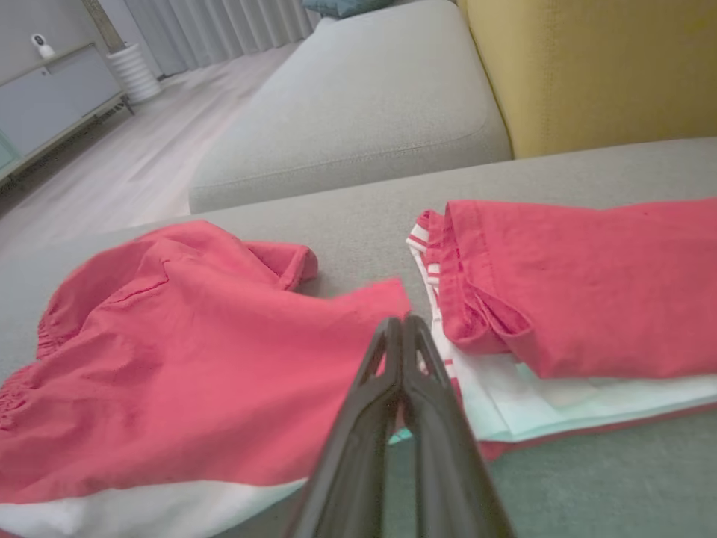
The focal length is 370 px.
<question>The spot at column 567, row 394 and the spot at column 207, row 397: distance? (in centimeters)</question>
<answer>18.6 centimeters</answer>
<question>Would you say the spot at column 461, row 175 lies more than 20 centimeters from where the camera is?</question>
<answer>yep</answer>
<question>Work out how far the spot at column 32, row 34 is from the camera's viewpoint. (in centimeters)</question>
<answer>264.1 centimeters</answer>
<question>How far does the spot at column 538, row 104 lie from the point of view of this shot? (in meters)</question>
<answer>0.460 meters</answer>
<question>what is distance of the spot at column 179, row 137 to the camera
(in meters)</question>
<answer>2.155 meters</answer>
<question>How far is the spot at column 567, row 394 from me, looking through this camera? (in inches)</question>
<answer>6.5 inches</answer>
